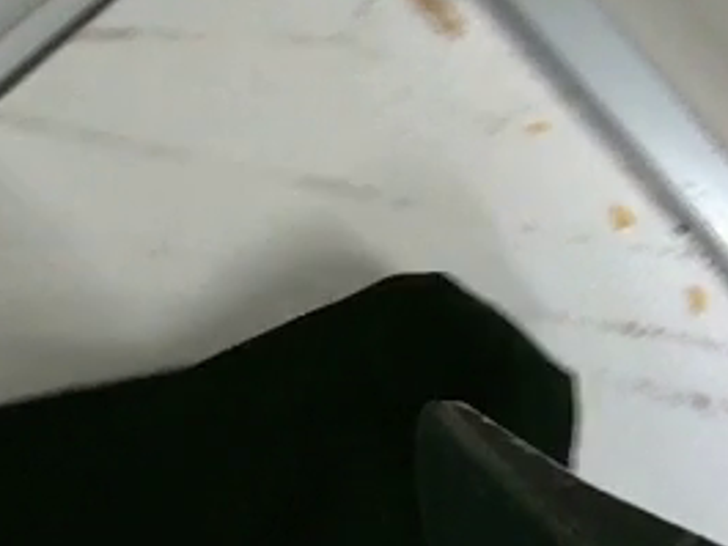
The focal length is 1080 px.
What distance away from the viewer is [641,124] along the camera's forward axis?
33.9cm

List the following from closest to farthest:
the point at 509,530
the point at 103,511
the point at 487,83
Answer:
1. the point at 509,530
2. the point at 103,511
3. the point at 487,83

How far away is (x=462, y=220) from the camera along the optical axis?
0.318 metres

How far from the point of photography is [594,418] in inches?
12.68

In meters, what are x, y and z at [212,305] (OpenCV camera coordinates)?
(-0.042, 0.009, 0.296)

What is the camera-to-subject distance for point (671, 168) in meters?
0.339

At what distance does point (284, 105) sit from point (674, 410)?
0.145 m

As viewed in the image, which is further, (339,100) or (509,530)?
(339,100)

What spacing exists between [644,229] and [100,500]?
6.97 inches

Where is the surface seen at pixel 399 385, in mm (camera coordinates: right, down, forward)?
(9, 32, 304)

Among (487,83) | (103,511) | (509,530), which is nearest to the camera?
(509,530)

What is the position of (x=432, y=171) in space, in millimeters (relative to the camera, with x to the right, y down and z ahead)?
(19, -29, 317)

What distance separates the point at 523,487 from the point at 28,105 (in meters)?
0.220

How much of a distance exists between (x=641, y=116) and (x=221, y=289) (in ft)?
0.456

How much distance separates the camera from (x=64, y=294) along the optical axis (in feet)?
0.940

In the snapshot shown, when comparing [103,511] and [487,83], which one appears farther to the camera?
[487,83]

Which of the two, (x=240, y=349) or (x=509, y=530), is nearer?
(x=509, y=530)

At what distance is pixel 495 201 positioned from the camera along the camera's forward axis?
0.321 m

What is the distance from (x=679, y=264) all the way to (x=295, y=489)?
134 mm

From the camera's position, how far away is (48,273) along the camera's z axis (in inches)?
11.26

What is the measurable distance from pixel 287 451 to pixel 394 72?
11.3 cm

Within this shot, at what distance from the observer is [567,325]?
32.3 centimetres

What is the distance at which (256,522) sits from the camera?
28.9cm
